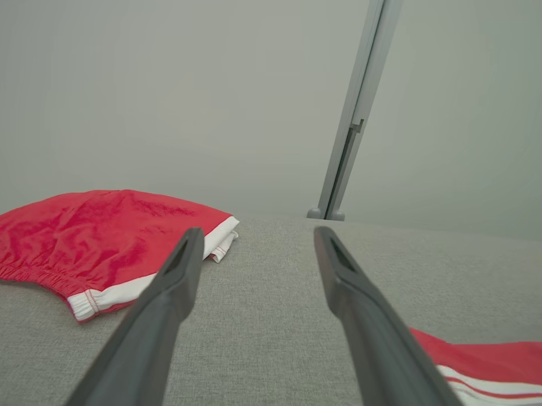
Of the two, pixel x=119, y=112 and pixel x=342, y=359, the farther is pixel x=119, y=112.
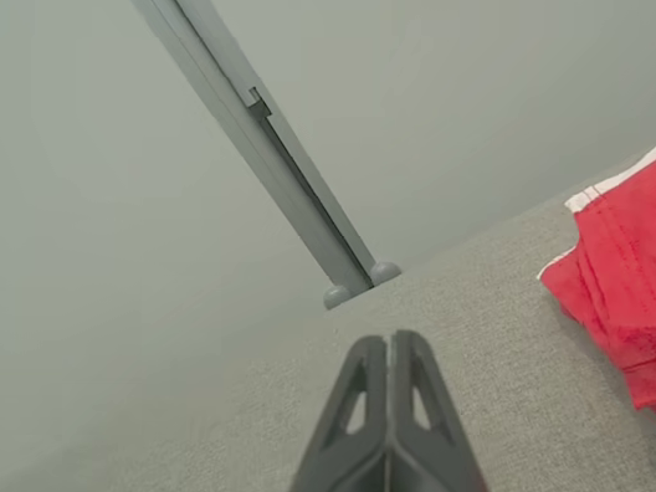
Of the two, pixel x=333, y=273 and pixel x=587, y=252, the farther is pixel x=333, y=273.
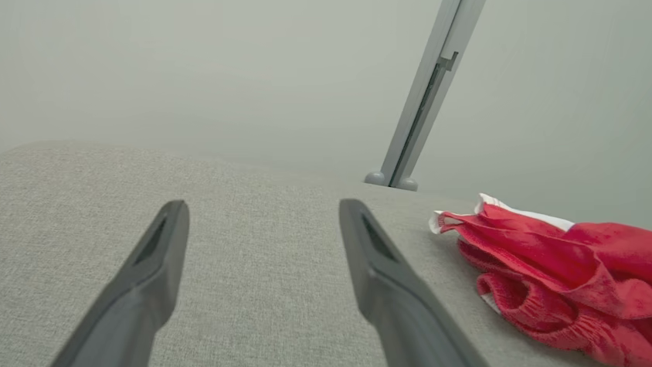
Of the two, pixel x=107, y=0 and pixel x=638, y=129, the farther is pixel x=638, y=129.
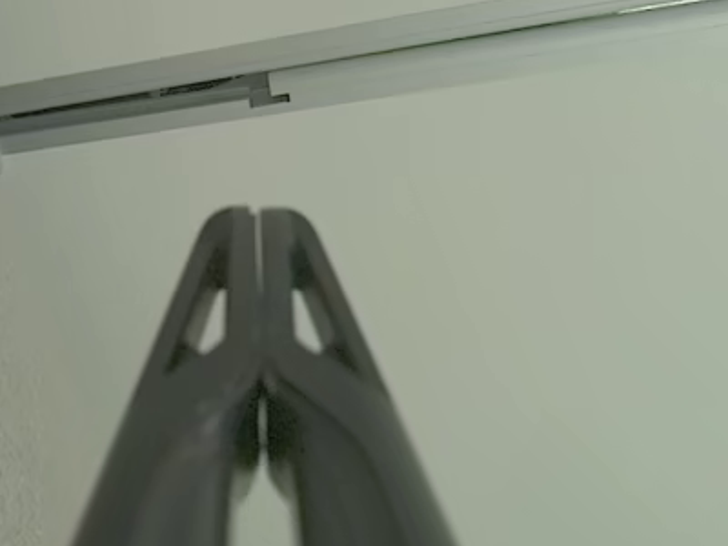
Of the two, pixel x=372, y=86 and pixel x=696, y=490, the farther is pixel x=696, y=490.
